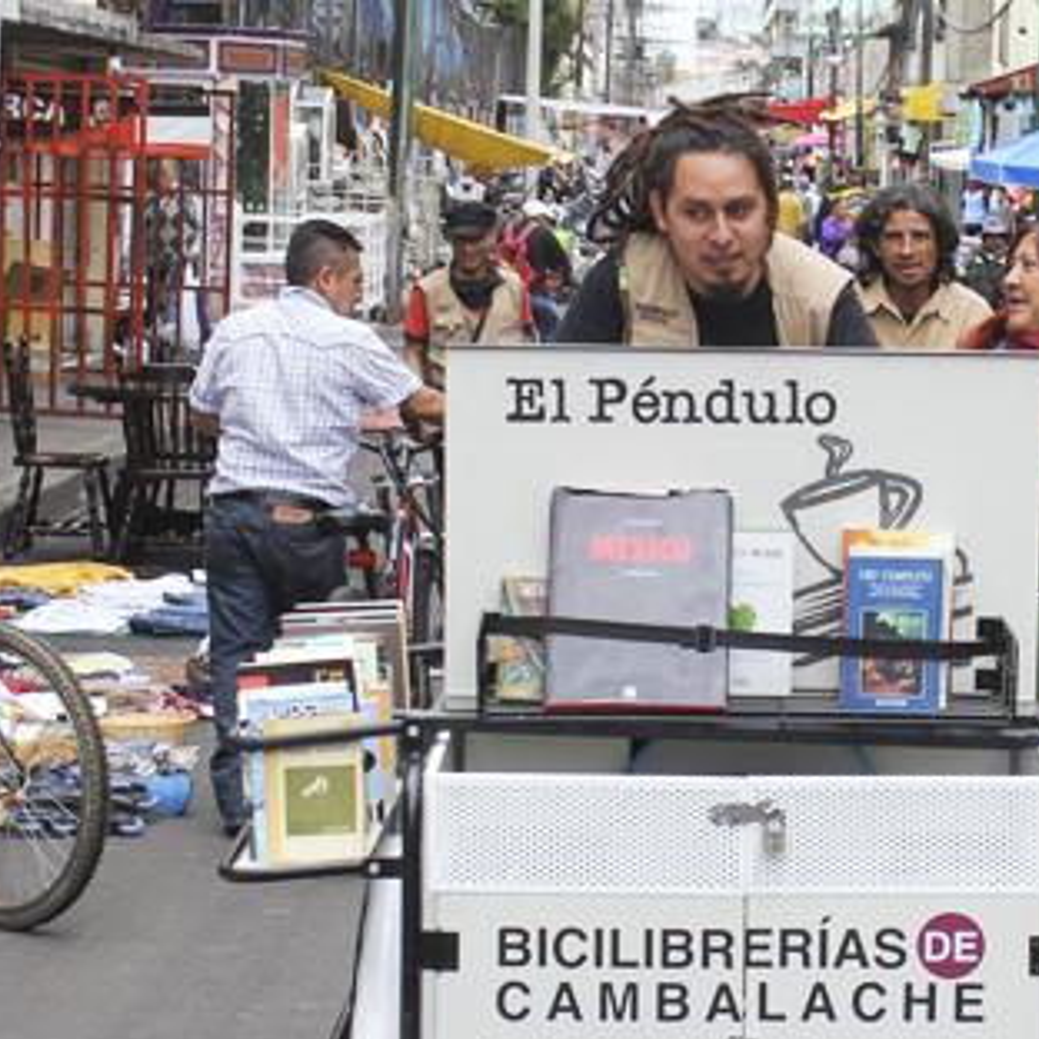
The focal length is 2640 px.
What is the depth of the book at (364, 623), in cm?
460.2
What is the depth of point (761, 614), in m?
4.125
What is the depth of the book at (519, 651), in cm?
412.1
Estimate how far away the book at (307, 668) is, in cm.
430.9
